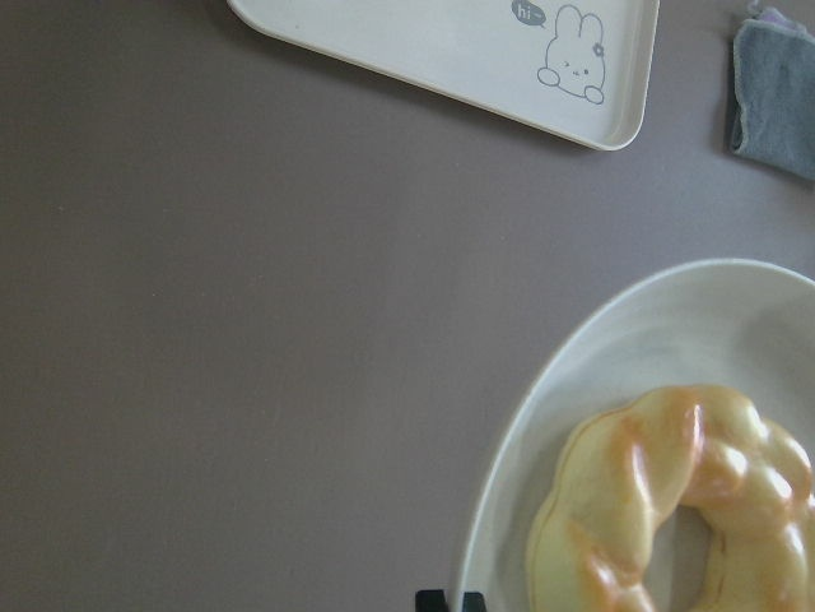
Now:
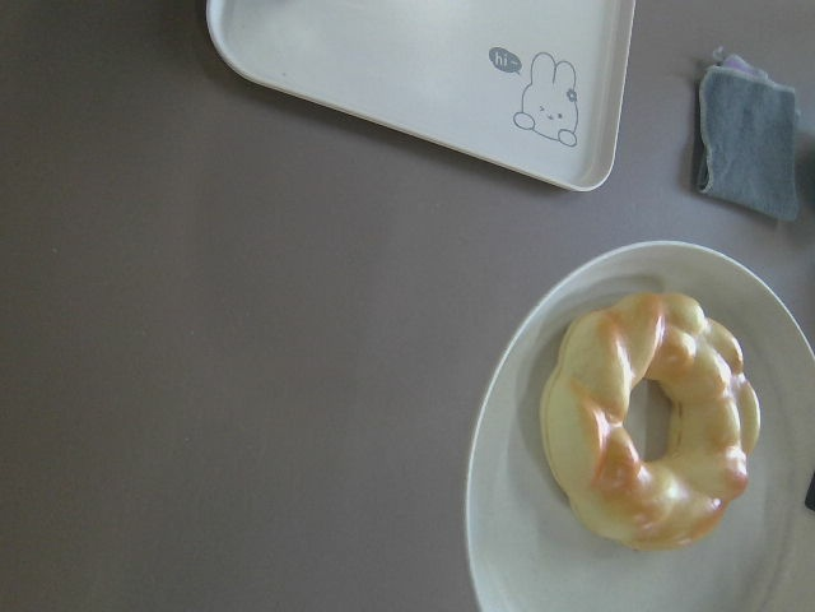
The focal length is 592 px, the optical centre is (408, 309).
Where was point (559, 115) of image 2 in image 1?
[585, 71]
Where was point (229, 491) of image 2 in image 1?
[247, 456]
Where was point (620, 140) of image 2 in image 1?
[650, 98]
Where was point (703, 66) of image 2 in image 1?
[738, 20]
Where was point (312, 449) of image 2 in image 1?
[331, 415]
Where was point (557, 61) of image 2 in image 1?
[583, 14]
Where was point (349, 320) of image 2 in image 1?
[368, 284]
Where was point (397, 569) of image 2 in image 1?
[419, 538]
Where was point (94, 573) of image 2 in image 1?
[112, 537]
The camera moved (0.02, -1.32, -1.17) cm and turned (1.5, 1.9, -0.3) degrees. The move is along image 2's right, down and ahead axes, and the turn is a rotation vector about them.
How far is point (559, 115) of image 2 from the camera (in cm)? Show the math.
In image 1: (585, 71)
Lens distortion: small
Corrected for the turn = (585, 71) rotated by (-1.5, -1.9, 0.3) degrees = (563, 92)
Disparity in y = 92 − 115 = -23 px
Pixels from centre = 92 − 309 = -217 px
Depth = (focal length × move down − pixels from centre × move ahead) ÷ disparity = (592 × (-1.32) − (-217) × (-1.17)) ÷ (-23) = (-781.44 − 253.89) ÷ (-23) = -1035.33 ÷ (-23) = 45.0 cm
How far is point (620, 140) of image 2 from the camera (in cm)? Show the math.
In image 1: (650, 98)
Lens distortion: small
Corrected for the turn = (650, 98) rotated by (-1.5, -1.9, 0.3) degrees = (626, 119)
Disparity in y = 119 − 140 = -21 px
Pixels from centre = 119 − 309 = -190 px
Depth = (focal length × move down − pixels from centre × move ahead) ÷ disparity = (592 × (-1.32) − (-190) × (-1.17)) ÷ (-21) = (-781.44 − 222.3) ÷ (-21) = -1003.74 ÷ (-21) = 47.8 cm
